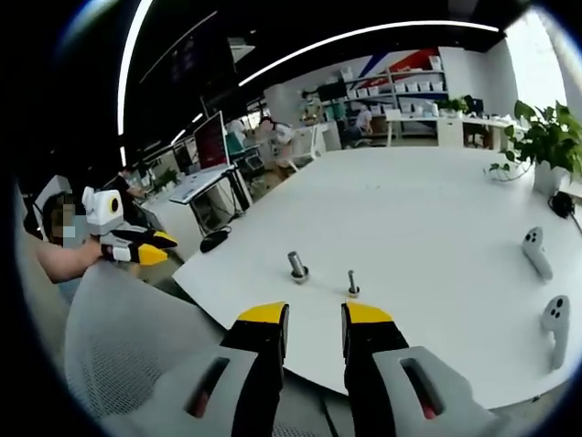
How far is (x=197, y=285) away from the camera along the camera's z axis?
0.461 metres

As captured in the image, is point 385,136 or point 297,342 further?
point 385,136

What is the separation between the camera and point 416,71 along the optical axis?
2945mm

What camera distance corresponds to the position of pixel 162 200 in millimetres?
2486

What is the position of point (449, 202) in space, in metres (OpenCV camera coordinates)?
(0.443, -0.045, 0.408)

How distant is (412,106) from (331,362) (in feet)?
17.480

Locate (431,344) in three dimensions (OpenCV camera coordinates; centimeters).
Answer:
(19.1, 17.6, 17.2)

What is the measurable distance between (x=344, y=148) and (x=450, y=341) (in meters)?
4.294

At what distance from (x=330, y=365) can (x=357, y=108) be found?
17.830 ft

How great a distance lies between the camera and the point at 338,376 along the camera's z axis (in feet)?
0.629

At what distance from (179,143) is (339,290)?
599.5cm

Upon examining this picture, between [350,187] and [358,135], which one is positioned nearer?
[350,187]

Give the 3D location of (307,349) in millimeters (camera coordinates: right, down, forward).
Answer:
(22, 198, 243)

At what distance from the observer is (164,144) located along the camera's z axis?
4797 millimetres

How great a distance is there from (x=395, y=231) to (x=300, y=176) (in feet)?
2.092

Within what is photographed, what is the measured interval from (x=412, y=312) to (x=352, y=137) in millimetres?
4358

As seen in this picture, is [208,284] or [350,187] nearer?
[208,284]

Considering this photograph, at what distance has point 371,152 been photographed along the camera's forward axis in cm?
99.6

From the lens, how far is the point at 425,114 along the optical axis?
2.136 m

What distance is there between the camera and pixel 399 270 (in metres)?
0.309

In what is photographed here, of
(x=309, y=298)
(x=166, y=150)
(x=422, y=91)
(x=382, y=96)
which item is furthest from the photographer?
(x=166, y=150)

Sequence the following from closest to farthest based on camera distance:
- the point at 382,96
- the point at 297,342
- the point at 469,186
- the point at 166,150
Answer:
the point at 297,342 → the point at 469,186 → the point at 382,96 → the point at 166,150

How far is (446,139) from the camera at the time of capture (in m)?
1.884
